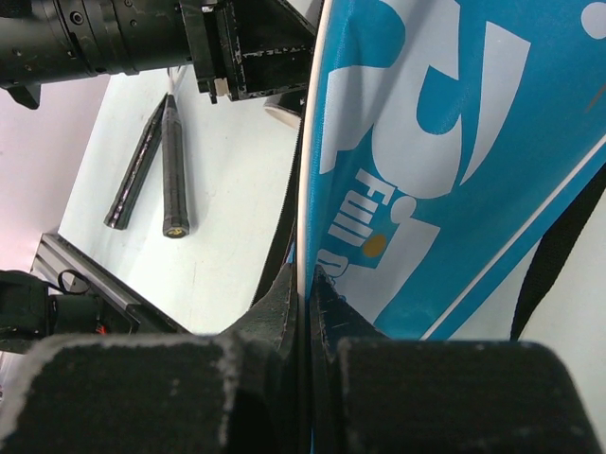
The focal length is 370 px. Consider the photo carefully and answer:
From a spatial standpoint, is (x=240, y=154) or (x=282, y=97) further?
(x=240, y=154)

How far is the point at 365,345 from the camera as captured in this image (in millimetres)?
34

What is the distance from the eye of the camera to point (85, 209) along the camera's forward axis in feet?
2.091

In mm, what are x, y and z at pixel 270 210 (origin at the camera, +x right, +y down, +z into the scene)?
(-37, -20, 377)

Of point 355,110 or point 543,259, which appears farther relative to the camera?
point 543,259

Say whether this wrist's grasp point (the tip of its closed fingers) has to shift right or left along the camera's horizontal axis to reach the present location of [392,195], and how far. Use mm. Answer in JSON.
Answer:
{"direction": "right", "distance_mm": 38}

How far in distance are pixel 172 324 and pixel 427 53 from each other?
0.401m

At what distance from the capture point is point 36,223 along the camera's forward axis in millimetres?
707

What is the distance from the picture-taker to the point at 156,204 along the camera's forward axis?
0.503m

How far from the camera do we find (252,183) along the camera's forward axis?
0.401m

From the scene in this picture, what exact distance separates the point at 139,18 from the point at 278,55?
0.079 meters

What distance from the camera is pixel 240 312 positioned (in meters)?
0.373

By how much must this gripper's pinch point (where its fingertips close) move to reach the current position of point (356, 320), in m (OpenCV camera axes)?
(0.013, 0.005, -0.061)

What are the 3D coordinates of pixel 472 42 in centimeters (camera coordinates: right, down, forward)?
(6.8, -7.7, 15.0)

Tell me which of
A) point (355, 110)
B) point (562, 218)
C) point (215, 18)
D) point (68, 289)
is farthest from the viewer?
point (68, 289)

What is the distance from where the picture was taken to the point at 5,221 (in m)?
0.670

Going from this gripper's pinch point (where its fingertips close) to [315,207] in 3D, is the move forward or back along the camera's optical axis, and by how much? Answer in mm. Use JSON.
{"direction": "back", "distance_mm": 33}

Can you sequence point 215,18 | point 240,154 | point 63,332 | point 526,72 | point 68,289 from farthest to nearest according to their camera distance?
point 68,289 → point 63,332 → point 240,154 → point 215,18 → point 526,72

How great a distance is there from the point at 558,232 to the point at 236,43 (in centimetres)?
22.1

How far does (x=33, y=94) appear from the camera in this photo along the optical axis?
0.219 m

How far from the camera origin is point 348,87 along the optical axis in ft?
0.421

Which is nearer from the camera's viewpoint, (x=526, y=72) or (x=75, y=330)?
(x=526, y=72)

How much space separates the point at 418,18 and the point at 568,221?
16.2 cm

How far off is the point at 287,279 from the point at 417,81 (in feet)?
0.309

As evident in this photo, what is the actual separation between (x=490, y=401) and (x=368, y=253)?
139 mm

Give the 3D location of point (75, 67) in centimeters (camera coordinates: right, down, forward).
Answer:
(-12.4, -8.7, 19.6)

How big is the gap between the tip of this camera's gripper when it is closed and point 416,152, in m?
0.070
